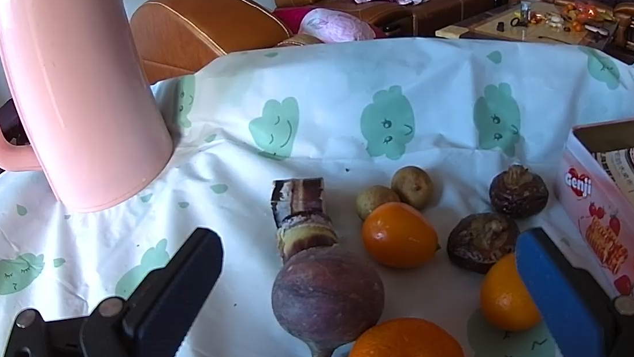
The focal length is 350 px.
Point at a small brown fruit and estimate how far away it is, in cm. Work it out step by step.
Position in the image: (411, 182)
Opposite edges: (394, 175), (432, 196)
Size in pixels = sqrt((432 - 394)**2 + (196 - 175)**2) = 43 px
Actual size ~ 2.7 cm
Distance = focal length * actual size / size in pixels = 350 * 2.7 / 43 = 22.0 cm
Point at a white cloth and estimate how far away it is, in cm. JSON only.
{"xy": [347, 114], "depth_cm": 29.5}
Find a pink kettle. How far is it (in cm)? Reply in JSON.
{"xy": [100, 132], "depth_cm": 22.7}
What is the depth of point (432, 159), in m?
0.251
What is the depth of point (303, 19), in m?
1.338
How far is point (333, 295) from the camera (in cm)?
12.9
